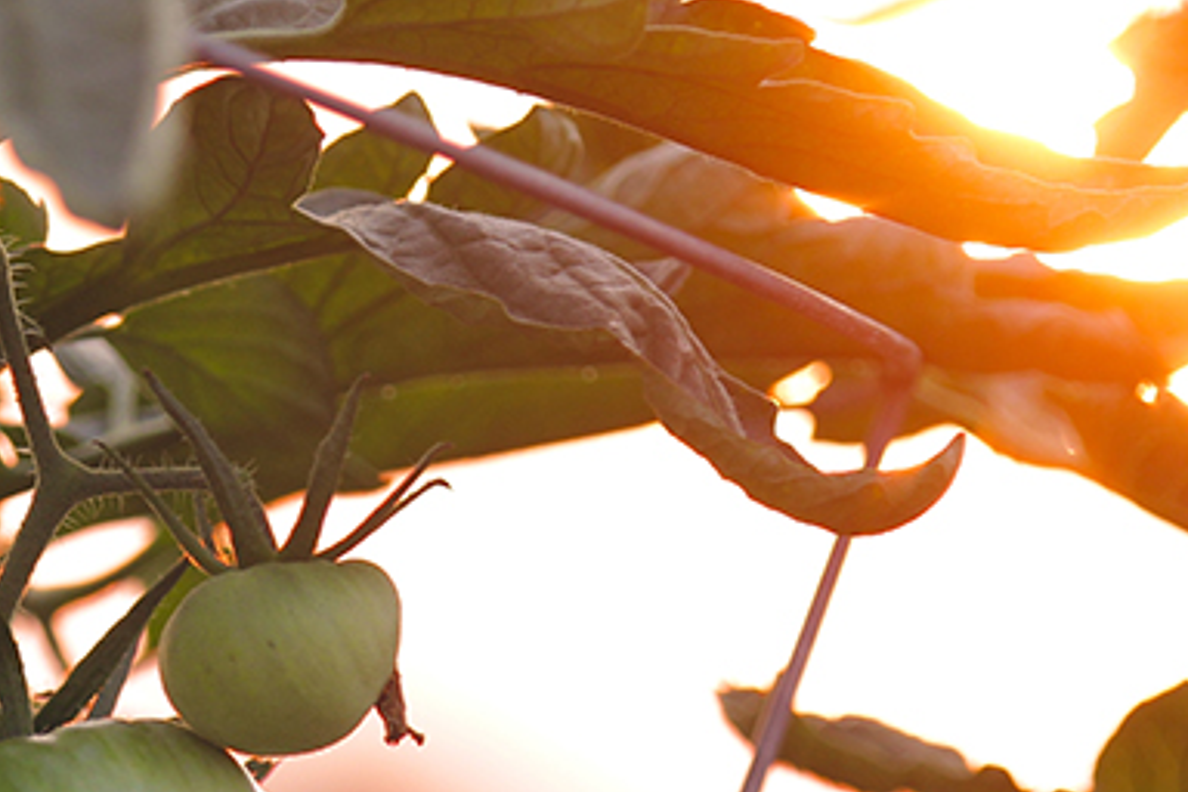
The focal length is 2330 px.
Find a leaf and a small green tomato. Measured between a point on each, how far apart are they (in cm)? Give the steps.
Leaf: pixel (635, 329), depth ~ 29.1 cm
Small green tomato: pixel (283, 654), depth ~ 30.2 cm
Offset across the image ~ 6.1 cm
Depth offset = 30.2 - 29.1 = 1.1 cm
Straight-line distance = sqrt(offset across the image**2 + depth offset**2) = sqrt(6.1**2 + 1.1**2) = 6.2 cm
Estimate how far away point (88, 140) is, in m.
0.187
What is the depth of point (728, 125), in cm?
30.7
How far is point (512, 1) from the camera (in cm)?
29.6
